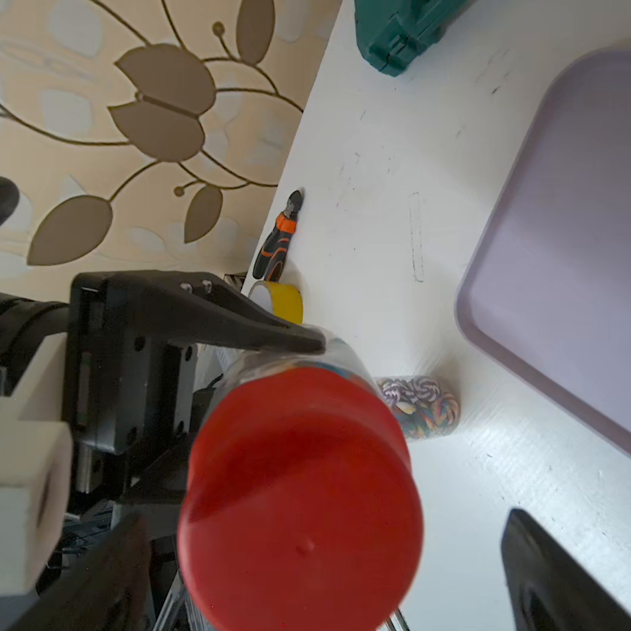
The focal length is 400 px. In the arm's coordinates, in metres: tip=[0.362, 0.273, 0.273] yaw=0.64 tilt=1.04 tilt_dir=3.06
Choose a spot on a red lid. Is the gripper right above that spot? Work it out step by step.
Red lid: pixel (298, 517)
Spot straight below the gripper: (333, 533)
Offset right in the picture ≈ -0.006 m
Offset up in the picture ≈ 0.004 m
Picture right, in the arm's axes = (cos(yaw), sin(yaw)) = (cos(0.64), sin(0.64)) = (0.802, 0.597)
Picture up, in the arm's axes = (-sin(yaw), cos(yaw)) = (-0.597, 0.802)
Move = offset right × picture right + offset up × picture up = -0.006 × (0.802, 0.597) + 0.004 × (-0.597, 0.802) = (-0.007, 0.000) m
Target = tip + move = (0.362, 0.273) + (-0.007, 0.000) = (0.355, 0.273) m
Length of the move = √((-0.007)² + 0.000²) = 0.007 m
Lined up (within 0.02 m)? 0.007 < 0.02, so yes
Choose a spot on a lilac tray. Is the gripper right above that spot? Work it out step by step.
Lilac tray: pixel (570, 205)
Spot straight below the gripper: (333, 533)
Offset right in the picture ≈ -0.028 m (as if seen from straight overhead; perspective puts the point's pixel right of the landing spot)
Offset up in the picture ≈ 0.149 m
Picture right, in the arm's axes = (cos(yaw), sin(yaw)) = (cos(0.64), sin(0.64)) = (0.802, 0.597)
Picture up, in the arm's axes = (-sin(yaw), cos(yaw)) = (-0.597, 0.802)
Move = offset right × picture right + offset up × picture up = -0.028 × (0.802, 0.597) + 0.149 × (-0.597, 0.802) = (-0.111, 0.103) m
Target = tip + move = (0.362, 0.273) + (-0.111, 0.103) = (0.251, 0.376) m
Length of the move = √((-0.111)² + 0.103²) = 0.151 m
Lined up (within 0.02 m)? 0.151 ≥ 0.02, so no
